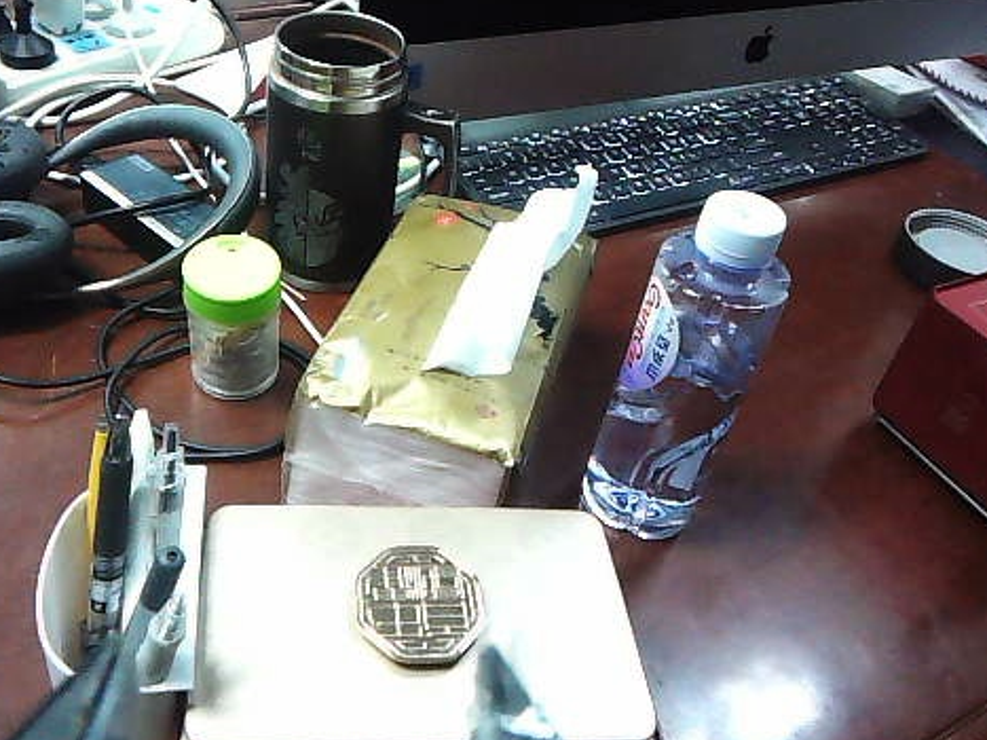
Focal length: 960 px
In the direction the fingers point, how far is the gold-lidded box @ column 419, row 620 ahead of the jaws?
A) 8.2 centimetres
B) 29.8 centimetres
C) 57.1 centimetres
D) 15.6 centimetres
D) 15.6 centimetres
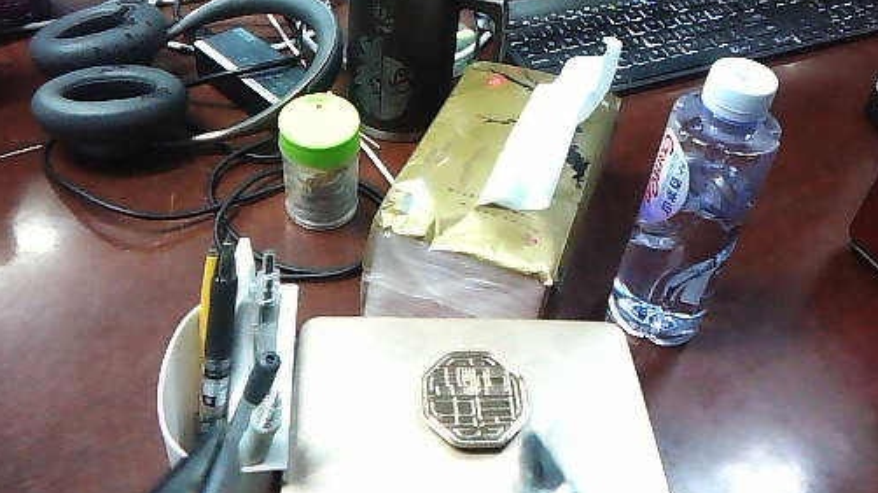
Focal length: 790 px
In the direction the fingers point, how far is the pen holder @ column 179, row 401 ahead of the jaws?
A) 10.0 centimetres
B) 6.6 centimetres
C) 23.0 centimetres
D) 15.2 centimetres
D) 15.2 centimetres
